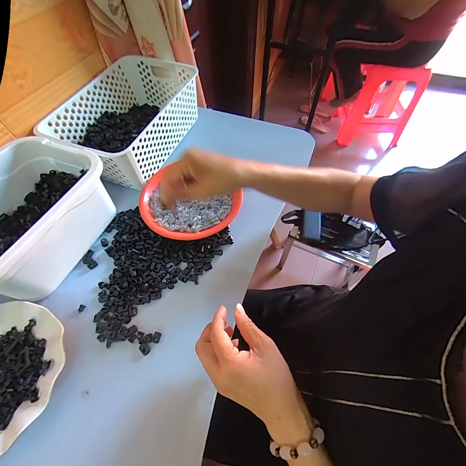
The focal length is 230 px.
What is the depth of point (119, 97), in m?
0.46
